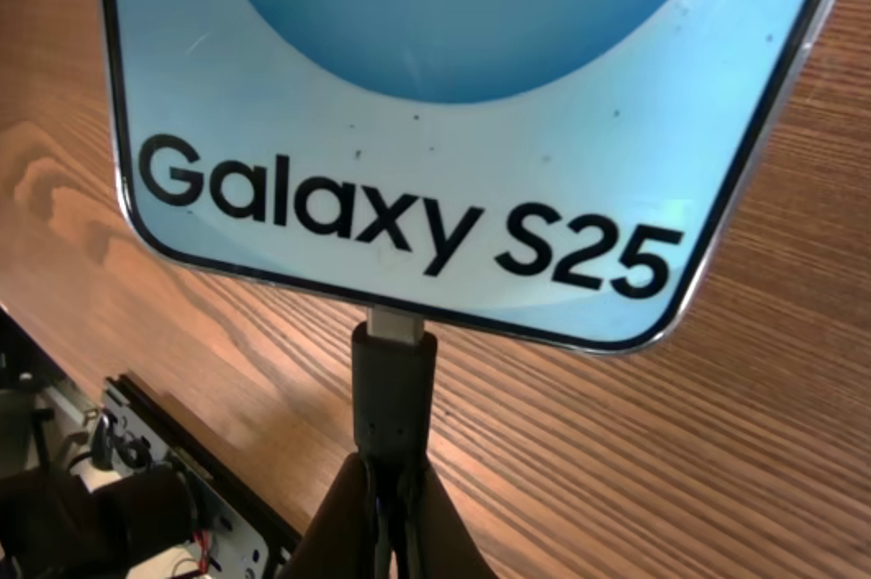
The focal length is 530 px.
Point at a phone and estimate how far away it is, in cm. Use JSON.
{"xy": [457, 156], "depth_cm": 5.6}
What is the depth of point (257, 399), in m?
0.402
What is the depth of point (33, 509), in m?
0.320
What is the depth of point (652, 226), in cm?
5.4
